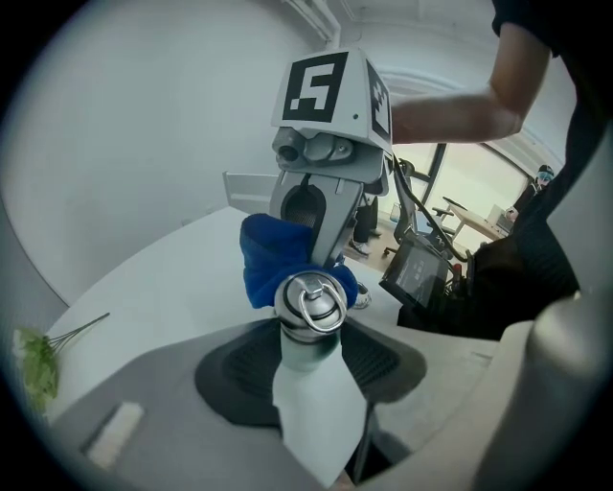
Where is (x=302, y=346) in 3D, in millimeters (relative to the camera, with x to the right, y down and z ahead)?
(-5, 81, 102)

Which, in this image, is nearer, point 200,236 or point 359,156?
point 359,156

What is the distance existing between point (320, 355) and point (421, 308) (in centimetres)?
13.3

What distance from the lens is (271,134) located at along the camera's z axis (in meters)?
1.45

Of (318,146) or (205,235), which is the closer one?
(318,146)

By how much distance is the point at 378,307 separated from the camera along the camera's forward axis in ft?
0.79

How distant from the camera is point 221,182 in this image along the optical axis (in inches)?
47.68

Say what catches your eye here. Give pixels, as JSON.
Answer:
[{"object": "ring", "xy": [310, 300]}]

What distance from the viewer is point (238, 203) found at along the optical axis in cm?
68.4

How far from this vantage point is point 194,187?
1.01 meters

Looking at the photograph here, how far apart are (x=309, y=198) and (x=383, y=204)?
2636mm

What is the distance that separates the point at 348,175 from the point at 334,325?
11.5 centimetres

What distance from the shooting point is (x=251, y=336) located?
7.5 centimetres

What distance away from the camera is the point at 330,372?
0.15 m

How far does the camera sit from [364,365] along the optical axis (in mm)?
76

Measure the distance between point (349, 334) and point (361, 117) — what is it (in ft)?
0.48

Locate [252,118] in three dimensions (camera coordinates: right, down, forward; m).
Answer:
(-0.589, -1.325, 1.159)

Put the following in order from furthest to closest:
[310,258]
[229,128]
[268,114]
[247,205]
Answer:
[268,114] > [229,128] > [247,205] > [310,258]
